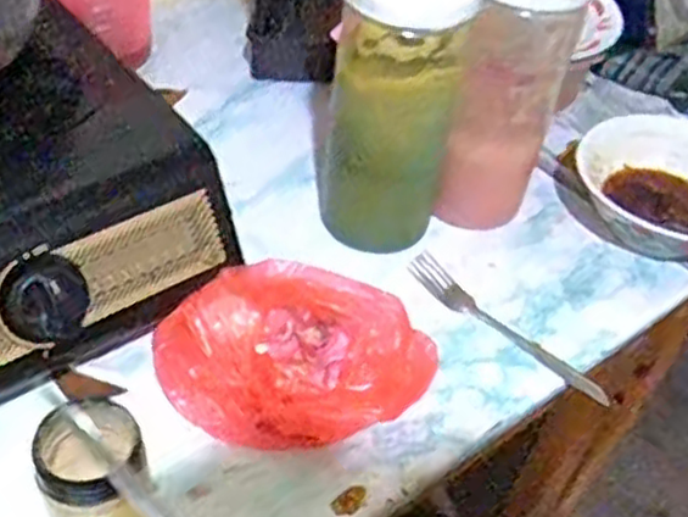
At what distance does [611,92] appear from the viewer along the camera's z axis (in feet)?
2.857

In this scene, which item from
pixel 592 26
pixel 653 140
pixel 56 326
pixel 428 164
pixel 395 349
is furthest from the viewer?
pixel 592 26

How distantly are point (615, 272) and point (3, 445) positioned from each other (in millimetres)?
480

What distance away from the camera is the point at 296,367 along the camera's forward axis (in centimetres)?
57.9

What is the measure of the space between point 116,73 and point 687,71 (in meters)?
0.593

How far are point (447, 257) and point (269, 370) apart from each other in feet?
0.602

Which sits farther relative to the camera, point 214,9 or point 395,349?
point 214,9

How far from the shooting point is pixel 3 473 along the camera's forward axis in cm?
50.3

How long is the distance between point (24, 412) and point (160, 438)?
0.089m

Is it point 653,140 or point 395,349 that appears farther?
point 653,140

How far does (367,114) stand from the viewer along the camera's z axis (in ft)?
2.010

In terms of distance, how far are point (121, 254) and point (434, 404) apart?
227 mm

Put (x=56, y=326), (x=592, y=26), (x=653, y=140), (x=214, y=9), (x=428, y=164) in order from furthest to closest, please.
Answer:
(x=214, y=9) → (x=592, y=26) → (x=653, y=140) → (x=428, y=164) → (x=56, y=326)

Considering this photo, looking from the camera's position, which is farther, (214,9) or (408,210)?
(214,9)

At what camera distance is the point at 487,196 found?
2.300 feet

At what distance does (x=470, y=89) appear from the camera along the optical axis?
2.054 ft

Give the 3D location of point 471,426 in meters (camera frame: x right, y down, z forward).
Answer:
(0.085, 0.111, 0.566)

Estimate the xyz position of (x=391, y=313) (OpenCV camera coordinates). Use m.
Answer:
(0.032, 0.038, 0.582)

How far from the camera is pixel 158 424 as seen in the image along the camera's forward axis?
542mm

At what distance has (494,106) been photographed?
63.4 cm

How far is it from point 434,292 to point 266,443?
0.636 feet

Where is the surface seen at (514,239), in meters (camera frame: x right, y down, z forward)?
(0.141, -0.015, 0.718)

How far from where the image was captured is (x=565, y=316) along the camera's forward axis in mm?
659
